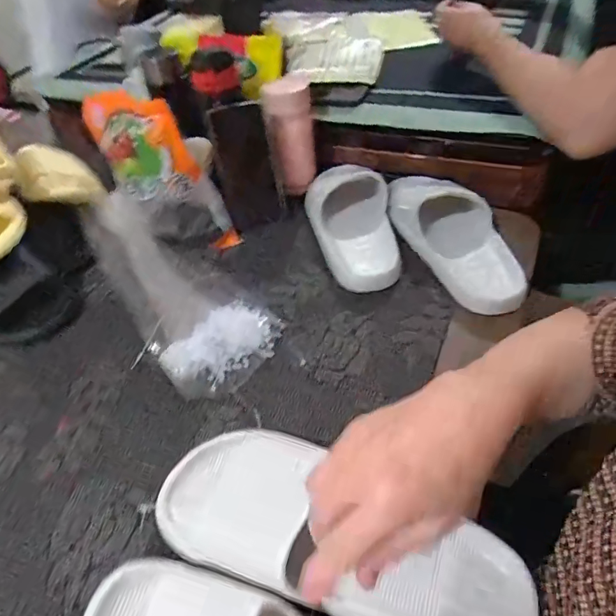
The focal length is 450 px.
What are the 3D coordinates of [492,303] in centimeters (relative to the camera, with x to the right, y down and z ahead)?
(20.5, -0.5, 49.9)

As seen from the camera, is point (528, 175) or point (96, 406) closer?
point (96, 406)

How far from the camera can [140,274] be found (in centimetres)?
59.4

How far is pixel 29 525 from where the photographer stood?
39.2cm

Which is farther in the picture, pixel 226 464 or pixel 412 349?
pixel 412 349

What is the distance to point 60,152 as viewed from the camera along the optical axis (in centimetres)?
67.2

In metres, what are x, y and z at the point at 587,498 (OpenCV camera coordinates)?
(0.190, 0.130, 0.306)

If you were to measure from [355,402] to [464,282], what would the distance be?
0.651 feet

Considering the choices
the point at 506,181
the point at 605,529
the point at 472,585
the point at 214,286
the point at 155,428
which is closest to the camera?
the point at 605,529

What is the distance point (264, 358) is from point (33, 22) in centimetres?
140.2

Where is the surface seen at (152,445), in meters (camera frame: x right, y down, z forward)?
(-0.150, 0.132, 0.433)

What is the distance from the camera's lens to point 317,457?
1.252 feet

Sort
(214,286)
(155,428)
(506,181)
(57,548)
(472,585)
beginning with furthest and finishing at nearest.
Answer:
(506,181), (214,286), (155,428), (57,548), (472,585)

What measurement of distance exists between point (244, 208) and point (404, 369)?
329 mm

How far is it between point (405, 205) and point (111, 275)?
1.292 feet

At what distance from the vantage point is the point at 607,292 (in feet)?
2.559

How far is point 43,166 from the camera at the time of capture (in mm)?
634

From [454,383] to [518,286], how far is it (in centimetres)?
27.3

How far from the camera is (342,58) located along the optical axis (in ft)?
2.775

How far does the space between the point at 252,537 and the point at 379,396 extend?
0.175 m

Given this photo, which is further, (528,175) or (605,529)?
(528,175)

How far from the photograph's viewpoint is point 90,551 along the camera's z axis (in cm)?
37.2

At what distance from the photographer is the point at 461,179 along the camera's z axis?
2.187 feet
